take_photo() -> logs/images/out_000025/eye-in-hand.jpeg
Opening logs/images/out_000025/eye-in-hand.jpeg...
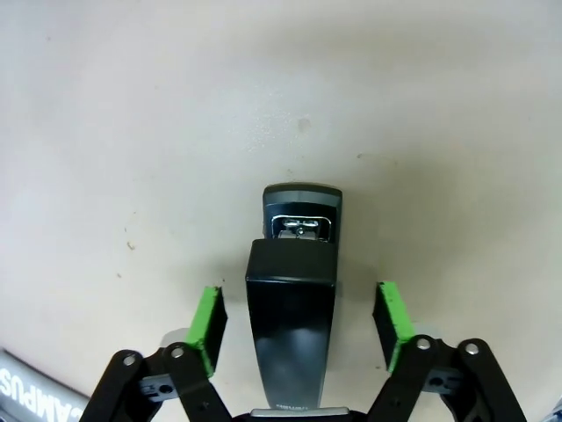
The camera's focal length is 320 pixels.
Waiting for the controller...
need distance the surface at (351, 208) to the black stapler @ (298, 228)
I get 25mm.

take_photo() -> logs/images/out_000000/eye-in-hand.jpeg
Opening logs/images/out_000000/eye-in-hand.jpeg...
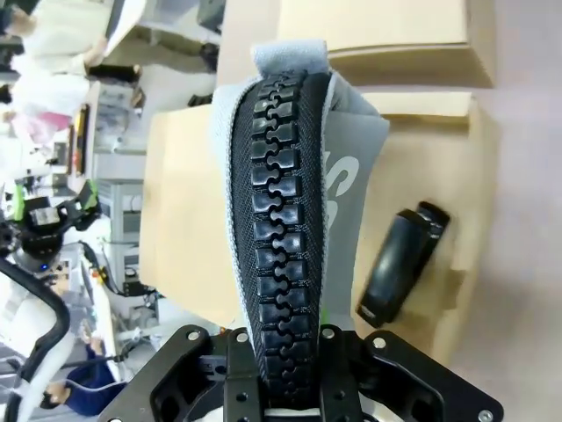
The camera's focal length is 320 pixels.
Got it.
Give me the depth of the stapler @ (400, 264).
243mm from the camera.

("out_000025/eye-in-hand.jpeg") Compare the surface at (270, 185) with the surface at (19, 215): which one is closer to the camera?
The surface at (270, 185) is nearer.

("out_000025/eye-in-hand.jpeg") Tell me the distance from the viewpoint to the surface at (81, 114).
About 132mm from the camera.

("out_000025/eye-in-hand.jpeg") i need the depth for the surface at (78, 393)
It's about 262mm away.

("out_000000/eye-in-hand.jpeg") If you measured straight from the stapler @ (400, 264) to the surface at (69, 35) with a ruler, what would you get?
1780mm

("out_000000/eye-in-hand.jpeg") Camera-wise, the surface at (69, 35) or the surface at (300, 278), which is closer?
I'd say the surface at (300, 278).

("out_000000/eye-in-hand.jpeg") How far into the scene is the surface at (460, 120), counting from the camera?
I'd estimate 174mm.

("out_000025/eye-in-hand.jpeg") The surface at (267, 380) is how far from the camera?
Maybe 121mm.

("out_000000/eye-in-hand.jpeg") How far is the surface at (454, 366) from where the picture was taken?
About 244mm from the camera.

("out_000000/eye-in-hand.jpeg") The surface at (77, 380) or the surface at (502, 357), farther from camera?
I'd go with the surface at (77, 380).

